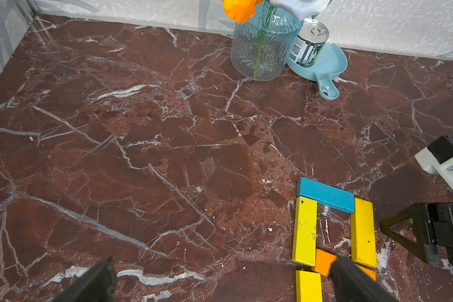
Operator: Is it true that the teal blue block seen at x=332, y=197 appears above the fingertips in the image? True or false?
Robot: true
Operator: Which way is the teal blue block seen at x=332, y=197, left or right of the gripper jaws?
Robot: right
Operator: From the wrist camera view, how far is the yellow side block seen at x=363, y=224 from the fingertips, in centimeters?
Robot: 33.0cm
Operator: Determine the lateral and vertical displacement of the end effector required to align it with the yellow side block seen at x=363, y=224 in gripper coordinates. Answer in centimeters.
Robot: 21.8cm to the right, 16.5cm down
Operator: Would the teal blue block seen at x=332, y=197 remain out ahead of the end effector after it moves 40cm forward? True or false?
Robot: false
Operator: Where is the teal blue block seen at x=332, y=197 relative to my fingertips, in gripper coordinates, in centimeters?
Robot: 17.7cm to the right, 13.9cm down, 21.4cm forward
